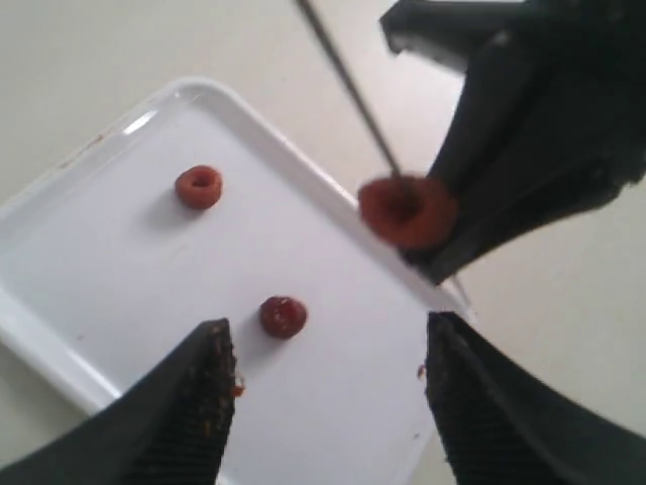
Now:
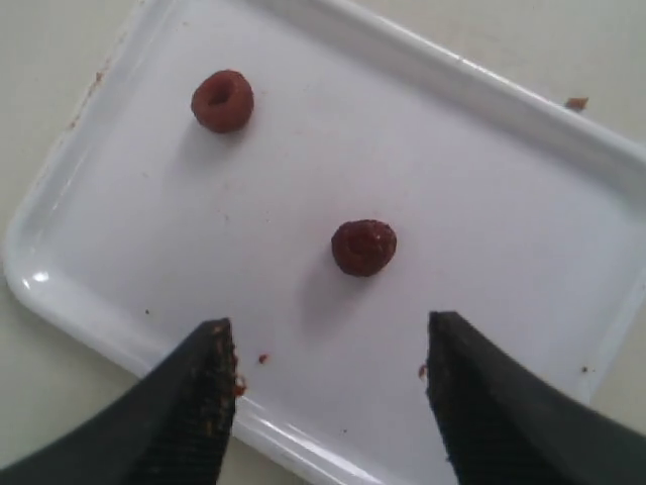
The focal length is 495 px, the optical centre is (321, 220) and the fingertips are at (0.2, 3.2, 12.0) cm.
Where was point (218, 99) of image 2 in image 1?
[200, 183]
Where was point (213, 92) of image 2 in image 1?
[197, 177]
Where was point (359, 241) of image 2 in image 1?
[285, 309]
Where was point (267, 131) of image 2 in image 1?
[224, 217]
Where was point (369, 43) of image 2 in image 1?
[304, 178]
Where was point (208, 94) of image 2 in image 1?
[194, 177]
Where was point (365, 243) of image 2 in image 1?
[290, 311]
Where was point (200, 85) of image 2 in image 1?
[188, 169]
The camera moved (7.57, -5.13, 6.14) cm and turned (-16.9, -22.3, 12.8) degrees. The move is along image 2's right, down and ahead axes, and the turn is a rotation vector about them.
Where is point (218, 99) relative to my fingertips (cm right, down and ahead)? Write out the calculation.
Same point in image 1: (200, 183)
Lens distortion: small
With the camera's turn undone = (200, 183) rotated by (16.9, 22.3, -12.8) degrees = (371, 38)
Shift in x = 371 - 218 = 153 px
Pixels from centre = 371 - 321 = 50 px
Depth = (focal length * move right - pixels from centre * move ahead) / shift = (495 * 7.57 - 50 * 6.14) / 153 = (3747.15 - 307) / 153 = 3440.15 / 153 = 22.5 cm
Right of the camera = (x - centre x) * depth / focal length = (218 - 321) * 22.5 / 495 = -4.7 cm
Down from the camera = (y - centre y) * depth / focal length = (99 - 220) * 22.5 / 495 = -5.5 cm
From the fingertips = (right, down, depth) - fingertips = (-4.7, -5.5, 22.5) - (0.2, 3.2, 12.0) = (-4.9, -8.7, 10.5) cm
Between the fingers? no
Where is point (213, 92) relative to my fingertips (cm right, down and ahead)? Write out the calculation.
Same point in image 1: (197, 177)
Lens distortion: small
With the camera's turn undone = (197, 177) rotated by (16.9, 22.3, -12.8) degrees = (367, 32)
Shift in x = 367 - 213 = 154 px
Pixels from centre = 367 - 321 = 46 px
Depth = (focal length * move right - pixels from centre * move ahead) / shift = (495 * 7.57 - 46 * 6.14) / 154 = (3747.15 - 282.44) / 154 = 3464.71 / 154 = 22.5 cm
Right of the camera = (x - centre x) * depth / focal length = (213 - 321) * 22.5 / 495 = -4.9 cm
Down from the camera = (y - centre y) * depth / focal length = (92 - 220) * 22.5 / 495 = -5.8 cm
From the fingertips = (right, down, depth) - fingertips = (-4.9, -5.8, 22.5) - (0.2, 3.2, 12.0) = (-5.1, -9.0, 10.5) cm
Between the fingers? no
